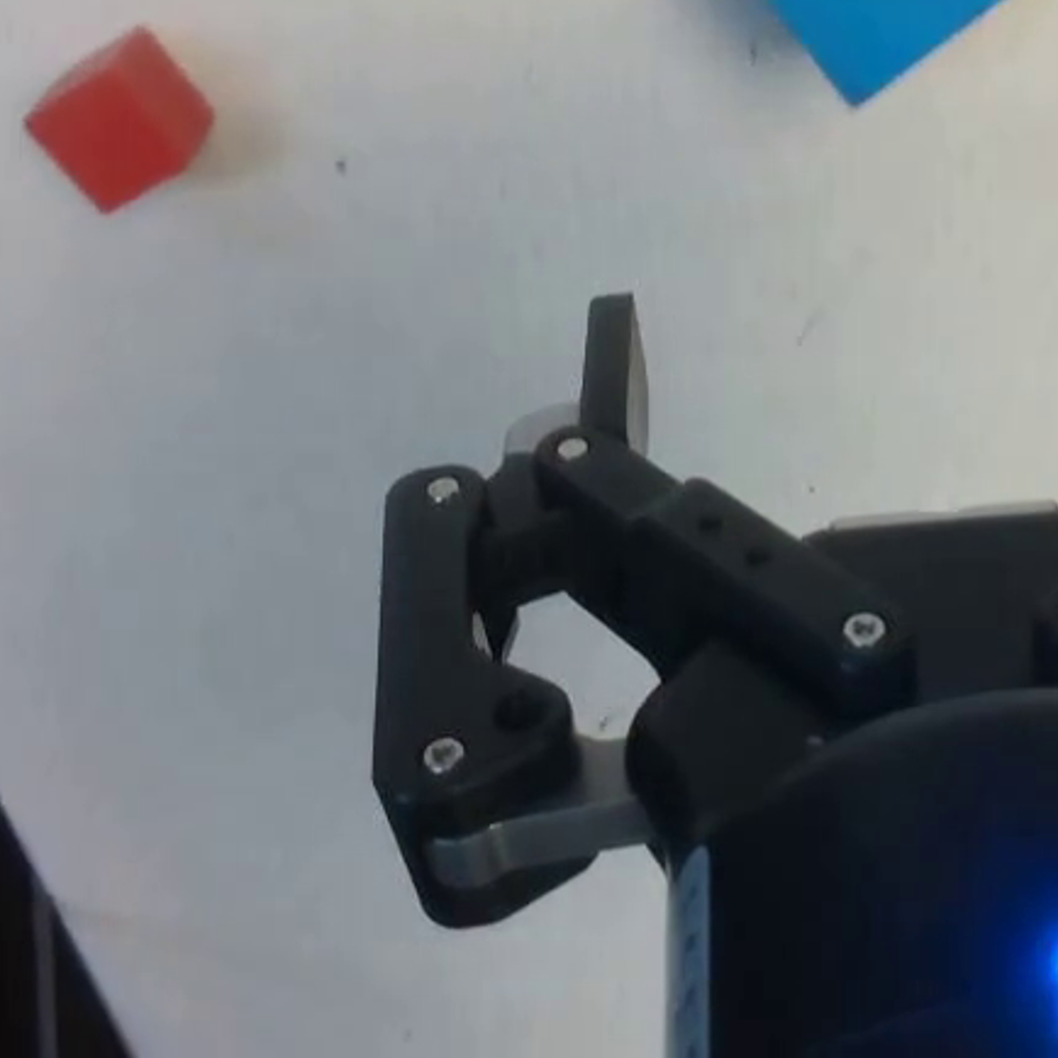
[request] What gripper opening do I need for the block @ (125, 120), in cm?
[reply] 3.9 centimetres.
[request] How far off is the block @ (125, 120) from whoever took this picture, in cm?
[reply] 36.1 centimetres.
